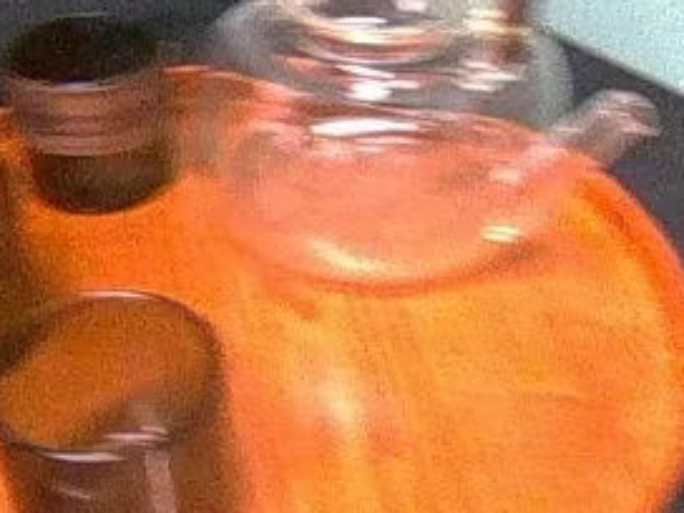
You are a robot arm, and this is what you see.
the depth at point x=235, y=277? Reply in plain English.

Approximately 38.9 cm.

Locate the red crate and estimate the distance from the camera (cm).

I don't see any red crate in this image.

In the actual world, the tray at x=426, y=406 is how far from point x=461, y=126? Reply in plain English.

My estimate is 9.7 cm.

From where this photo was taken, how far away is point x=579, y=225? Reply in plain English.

It's 42.3 cm away.

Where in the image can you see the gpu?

I can't find the gpu in this picture.

